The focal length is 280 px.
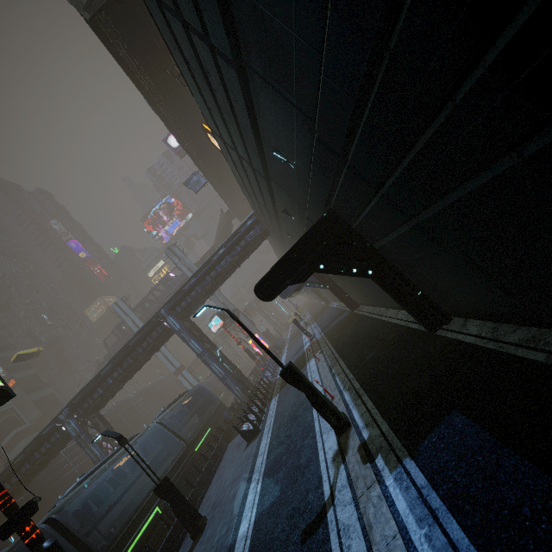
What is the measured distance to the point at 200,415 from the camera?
82.8 ft

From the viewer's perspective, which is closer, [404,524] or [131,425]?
[404,524]

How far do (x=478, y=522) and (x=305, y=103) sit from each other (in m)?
7.35

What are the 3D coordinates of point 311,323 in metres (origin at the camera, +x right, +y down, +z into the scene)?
(4.64, 6.20, 35.75)

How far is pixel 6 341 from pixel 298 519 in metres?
84.2

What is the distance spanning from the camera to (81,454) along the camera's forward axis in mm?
38156

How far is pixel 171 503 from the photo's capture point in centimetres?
1093

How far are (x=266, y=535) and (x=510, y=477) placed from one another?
251 inches

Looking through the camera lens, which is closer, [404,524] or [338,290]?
[404,524]

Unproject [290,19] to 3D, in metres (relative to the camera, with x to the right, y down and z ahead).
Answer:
(0.22, -3.92, 4.22)

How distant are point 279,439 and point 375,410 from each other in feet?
19.8

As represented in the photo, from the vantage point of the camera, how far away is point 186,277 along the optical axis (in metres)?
51.3

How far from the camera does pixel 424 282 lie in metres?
8.27

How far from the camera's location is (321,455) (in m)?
8.11

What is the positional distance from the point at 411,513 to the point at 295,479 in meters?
4.71

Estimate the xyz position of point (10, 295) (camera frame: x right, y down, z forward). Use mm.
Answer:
(-73632, 5388, 76625)

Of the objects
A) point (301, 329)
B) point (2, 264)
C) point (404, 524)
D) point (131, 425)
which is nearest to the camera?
point (404, 524)

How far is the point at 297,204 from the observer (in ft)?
40.4

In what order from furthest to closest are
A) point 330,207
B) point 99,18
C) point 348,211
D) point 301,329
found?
point 301,329
point 99,18
point 330,207
point 348,211

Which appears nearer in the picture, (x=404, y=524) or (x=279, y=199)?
(x=404, y=524)

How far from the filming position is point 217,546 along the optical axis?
29.2 ft

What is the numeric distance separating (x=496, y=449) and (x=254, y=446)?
41.5 feet

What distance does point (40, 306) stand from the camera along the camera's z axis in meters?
76.3
